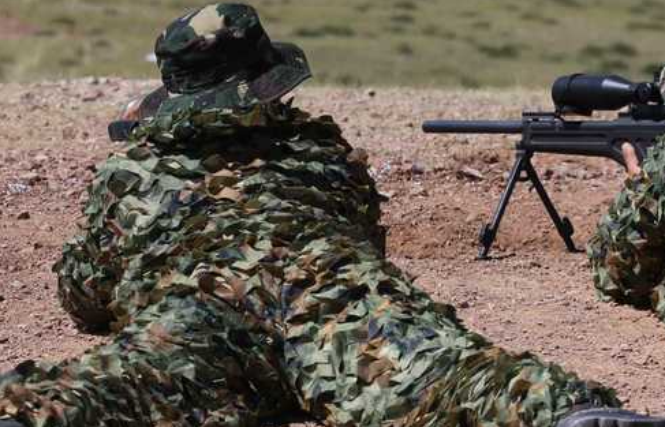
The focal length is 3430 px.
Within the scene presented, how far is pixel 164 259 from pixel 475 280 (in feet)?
14.0

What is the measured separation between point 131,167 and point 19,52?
4680cm

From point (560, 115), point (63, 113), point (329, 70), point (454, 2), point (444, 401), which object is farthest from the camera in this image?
point (454, 2)

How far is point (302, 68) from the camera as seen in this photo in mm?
13504

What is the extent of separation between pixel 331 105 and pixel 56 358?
12104 millimetres

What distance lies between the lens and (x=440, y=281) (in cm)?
1680

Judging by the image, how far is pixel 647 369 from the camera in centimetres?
1351

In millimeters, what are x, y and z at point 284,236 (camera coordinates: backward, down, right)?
(-12556, 85, -175)

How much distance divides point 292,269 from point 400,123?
12.0 m

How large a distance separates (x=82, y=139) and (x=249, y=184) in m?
9.83

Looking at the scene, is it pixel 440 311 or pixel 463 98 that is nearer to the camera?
pixel 440 311

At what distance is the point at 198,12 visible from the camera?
1341 cm

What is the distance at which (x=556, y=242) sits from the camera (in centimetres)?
1903

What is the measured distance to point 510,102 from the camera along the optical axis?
26.7 metres

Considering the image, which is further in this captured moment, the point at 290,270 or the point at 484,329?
the point at 484,329

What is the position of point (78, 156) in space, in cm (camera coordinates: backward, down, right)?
(-2151, -36, -159)

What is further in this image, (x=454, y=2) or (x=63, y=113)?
(x=454, y=2)

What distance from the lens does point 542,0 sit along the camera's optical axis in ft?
255

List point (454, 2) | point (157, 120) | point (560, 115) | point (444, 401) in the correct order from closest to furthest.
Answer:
point (444, 401) → point (157, 120) → point (560, 115) → point (454, 2)

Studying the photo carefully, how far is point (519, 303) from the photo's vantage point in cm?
1580

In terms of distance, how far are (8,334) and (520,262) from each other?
4135 millimetres

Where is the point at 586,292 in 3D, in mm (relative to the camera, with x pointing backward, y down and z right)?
(-16257, 376, 1206)

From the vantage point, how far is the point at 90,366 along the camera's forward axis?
11.1 meters
